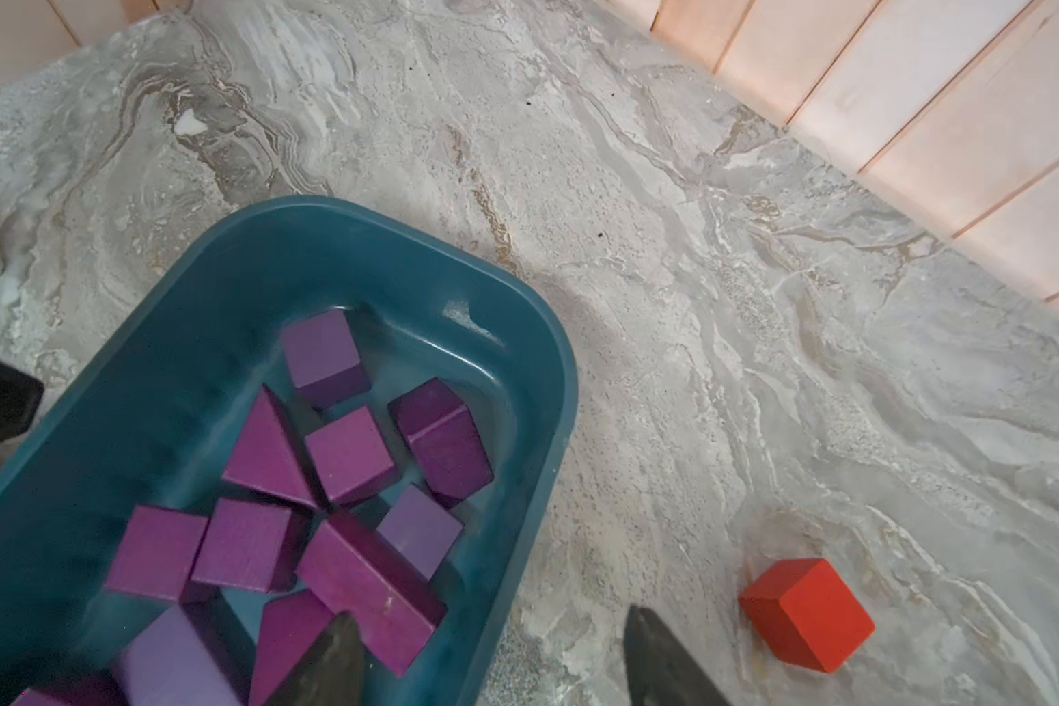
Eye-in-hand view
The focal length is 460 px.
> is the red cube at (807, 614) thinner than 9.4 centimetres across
Yes.
